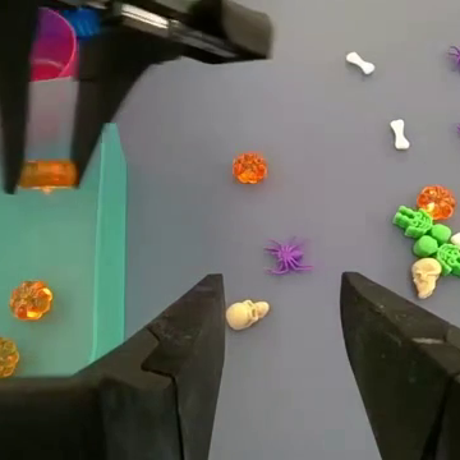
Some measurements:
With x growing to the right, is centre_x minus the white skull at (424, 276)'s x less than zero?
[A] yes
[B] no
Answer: [A] yes
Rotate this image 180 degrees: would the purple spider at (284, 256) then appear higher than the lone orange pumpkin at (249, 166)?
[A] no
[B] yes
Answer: [B] yes
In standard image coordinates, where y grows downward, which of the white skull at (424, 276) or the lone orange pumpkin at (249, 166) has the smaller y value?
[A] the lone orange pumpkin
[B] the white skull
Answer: [A] the lone orange pumpkin
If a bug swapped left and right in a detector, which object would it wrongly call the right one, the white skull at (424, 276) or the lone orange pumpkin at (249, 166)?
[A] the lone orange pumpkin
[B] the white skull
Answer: [A] the lone orange pumpkin
